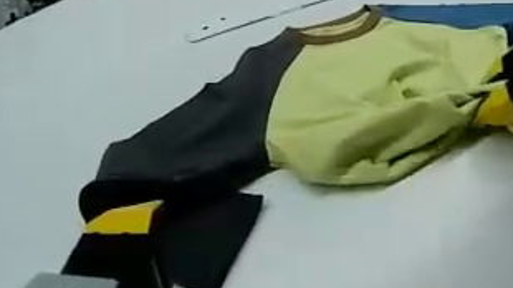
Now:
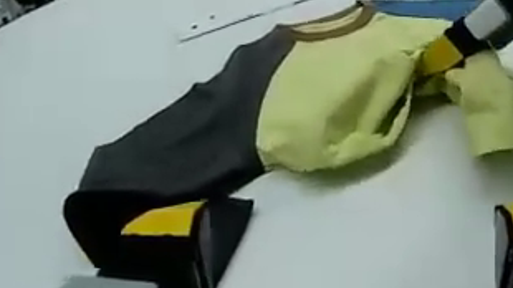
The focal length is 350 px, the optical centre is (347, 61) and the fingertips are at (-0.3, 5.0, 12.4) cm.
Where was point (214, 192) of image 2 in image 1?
[225, 187]
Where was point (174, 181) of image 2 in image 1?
[189, 177]
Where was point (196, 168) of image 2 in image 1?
[208, 164]
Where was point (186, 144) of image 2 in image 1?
[199, 142]
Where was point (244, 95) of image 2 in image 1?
[254, 95]
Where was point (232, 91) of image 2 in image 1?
[243, 92]
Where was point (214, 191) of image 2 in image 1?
[226, 186]
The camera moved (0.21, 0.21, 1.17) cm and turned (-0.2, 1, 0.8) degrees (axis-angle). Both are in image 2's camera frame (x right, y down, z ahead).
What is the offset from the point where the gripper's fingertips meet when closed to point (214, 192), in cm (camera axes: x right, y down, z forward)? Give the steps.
In image 1: (225, 187)
Lens distortion: too large to triangulate
Depth by eye ≈ 22.7 cm
Right of the camera ≈ -9.6 cm
Down from the camera ≈ 9.5 cm
From the fingertips = (right, down, depth) - fingertips = (-9.6, 9.5, 22.7) - (-0.3, 5.0, 12.4) = (-9.3, 4.5, 10.3) cm
Would closing now pinch that exact spot? no
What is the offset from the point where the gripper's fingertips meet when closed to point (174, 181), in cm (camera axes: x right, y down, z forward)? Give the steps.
In image 1: (189, 177)
Lens distortion: too large to triangulate
Depth by eye ≈ 23.3 cm
Right of the camera ≈ -13.3 cm
Down from the camera ≈ 9.2 cm
From the fingertips = (right, down, depth) - fingertips = (-13.3, 9.2, 23.3) - (-0.3, 5.0, 12.4) = (-13.0, 4.2, 10.9) cm
Would closing now pinch that exact spot? no
